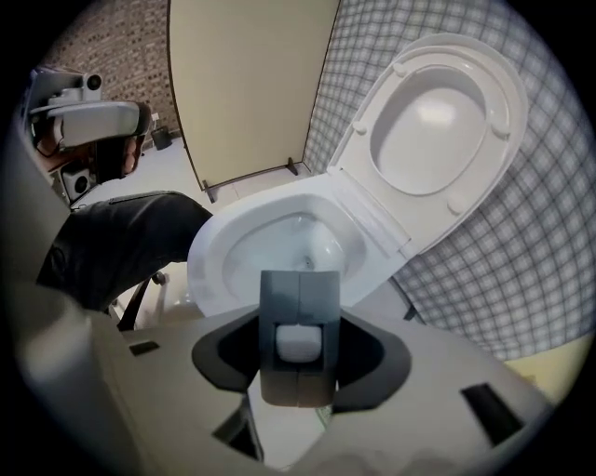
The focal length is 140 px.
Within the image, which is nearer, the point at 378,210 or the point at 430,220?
the point at 430,220

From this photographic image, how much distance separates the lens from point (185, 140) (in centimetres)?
53.5

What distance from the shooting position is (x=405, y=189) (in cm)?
27.3

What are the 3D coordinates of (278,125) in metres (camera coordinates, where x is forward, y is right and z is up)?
(0.800, -0.145, 0.743)

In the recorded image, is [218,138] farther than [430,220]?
Yes

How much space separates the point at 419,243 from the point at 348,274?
193 millimetres

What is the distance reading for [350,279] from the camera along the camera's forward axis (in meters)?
0.288

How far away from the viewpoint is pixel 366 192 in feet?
1.234

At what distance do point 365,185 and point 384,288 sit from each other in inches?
25.29

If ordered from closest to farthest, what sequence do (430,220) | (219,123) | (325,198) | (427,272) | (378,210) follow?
(430,220) → (378,210) → (325,198) → (427,272) → (219,123)

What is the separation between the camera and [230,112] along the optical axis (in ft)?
1.862

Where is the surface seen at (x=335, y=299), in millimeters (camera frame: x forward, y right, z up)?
(88, 24, -43)

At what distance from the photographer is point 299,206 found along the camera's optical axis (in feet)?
1.373

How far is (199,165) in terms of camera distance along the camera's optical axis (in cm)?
68.5

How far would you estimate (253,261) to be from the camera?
427 millimetres

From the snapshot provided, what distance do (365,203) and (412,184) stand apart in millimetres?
131

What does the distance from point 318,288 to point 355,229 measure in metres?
0.314

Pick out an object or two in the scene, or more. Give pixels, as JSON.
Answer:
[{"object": "toilet brush", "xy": [299, 342]}]
